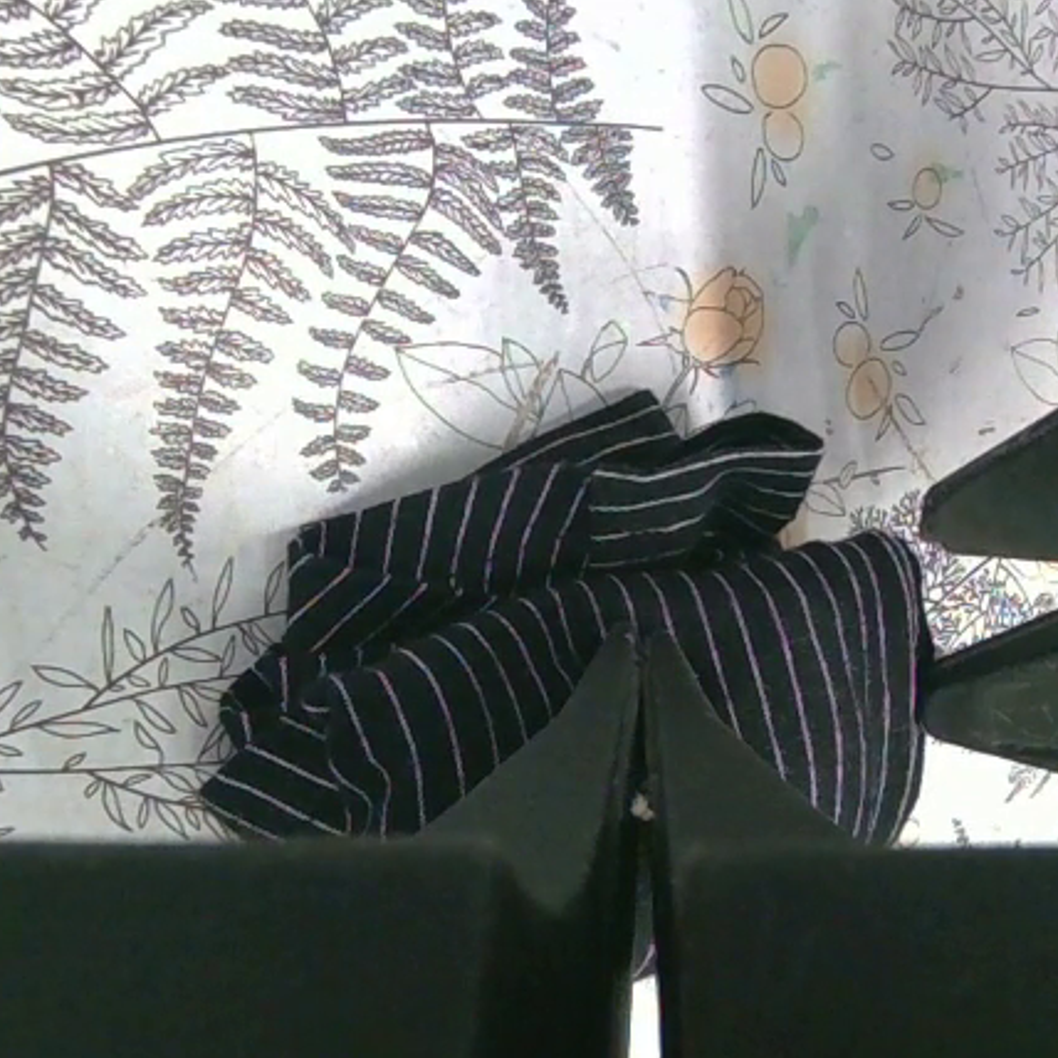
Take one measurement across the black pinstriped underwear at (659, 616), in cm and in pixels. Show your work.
Physical span: about 9.5 cm
Edges: (286, 614), (924, 619)
Span in pixels = sqrt((924 - 286)^2 + (619 - 614)^2) = 638 px
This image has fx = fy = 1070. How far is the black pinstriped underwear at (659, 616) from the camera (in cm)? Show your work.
Depth = focal length * physical span / span in pixels = 1070 * 9.5 / 638 = 15.9 cm
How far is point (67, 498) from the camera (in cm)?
13.2
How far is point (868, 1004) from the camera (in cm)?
3.1
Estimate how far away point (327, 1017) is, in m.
0.03
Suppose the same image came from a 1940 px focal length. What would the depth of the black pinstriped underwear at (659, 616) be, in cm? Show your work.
Depth = focal length * physical span / span in pixels = 1940 * 9.5 / 638 = 28.9 cm
